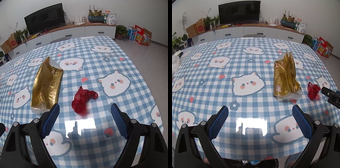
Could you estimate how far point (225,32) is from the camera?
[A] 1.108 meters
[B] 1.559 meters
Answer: [A] 1.108 meters
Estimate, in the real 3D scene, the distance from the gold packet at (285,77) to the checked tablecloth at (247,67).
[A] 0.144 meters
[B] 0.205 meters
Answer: [A] 0.144 meters
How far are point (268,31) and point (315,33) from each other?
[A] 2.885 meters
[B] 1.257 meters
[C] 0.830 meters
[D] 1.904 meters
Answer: [B] 1.257 meters
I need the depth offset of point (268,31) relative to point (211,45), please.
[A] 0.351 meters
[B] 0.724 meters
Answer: [B] 0.724 meters
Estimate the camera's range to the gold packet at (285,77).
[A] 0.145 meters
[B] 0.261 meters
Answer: [B] 0.261 meters
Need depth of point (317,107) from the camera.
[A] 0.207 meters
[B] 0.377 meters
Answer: [A] 0.207 meters
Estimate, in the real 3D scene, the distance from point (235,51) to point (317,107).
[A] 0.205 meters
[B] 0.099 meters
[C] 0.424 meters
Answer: [C] 0.424 meters
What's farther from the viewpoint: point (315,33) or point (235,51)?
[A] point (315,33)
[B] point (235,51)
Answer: [A] point (315,33)
